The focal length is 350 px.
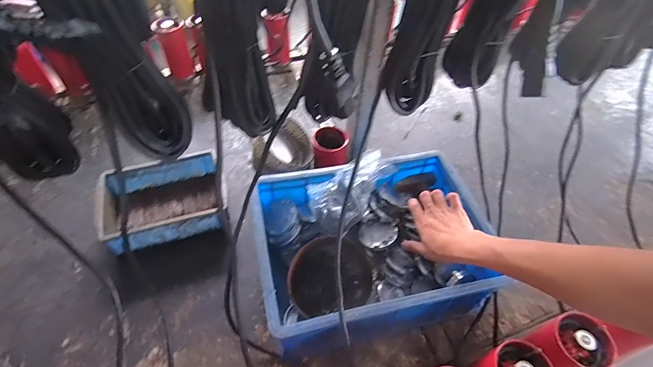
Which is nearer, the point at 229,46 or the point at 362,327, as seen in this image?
the point at 229,46

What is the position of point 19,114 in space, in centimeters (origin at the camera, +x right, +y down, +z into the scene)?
(-28.7, -6.5, 32.5)

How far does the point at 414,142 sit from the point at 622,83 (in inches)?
34.45

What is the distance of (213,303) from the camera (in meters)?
0.657

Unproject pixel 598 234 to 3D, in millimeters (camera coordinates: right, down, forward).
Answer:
(639, 120, 816)

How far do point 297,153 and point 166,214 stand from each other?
31.9 cm

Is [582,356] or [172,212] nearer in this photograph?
[582,356]

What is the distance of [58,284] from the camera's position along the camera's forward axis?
0.664m

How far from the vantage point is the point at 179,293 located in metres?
0.673

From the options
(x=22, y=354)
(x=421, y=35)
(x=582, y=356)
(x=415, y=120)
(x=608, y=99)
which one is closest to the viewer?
(x=421, y=35)

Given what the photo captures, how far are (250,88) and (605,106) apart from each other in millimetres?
1237

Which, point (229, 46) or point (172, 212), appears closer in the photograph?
point (229, 46)

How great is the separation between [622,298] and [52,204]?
0.981 meters

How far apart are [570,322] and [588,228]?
0.414m

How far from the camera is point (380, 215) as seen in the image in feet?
2.257

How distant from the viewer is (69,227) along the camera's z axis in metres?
0.752

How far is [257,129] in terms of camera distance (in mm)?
440

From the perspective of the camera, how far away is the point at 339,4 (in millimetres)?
354

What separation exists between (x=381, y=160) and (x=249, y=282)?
0.353 m

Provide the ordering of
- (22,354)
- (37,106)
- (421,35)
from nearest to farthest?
(37,106)
(421,35)
(22,354)

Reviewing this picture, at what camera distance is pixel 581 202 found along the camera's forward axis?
0.848 metres

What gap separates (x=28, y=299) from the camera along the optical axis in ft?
2.118

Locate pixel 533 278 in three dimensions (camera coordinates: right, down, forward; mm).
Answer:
(259, 119, 435)
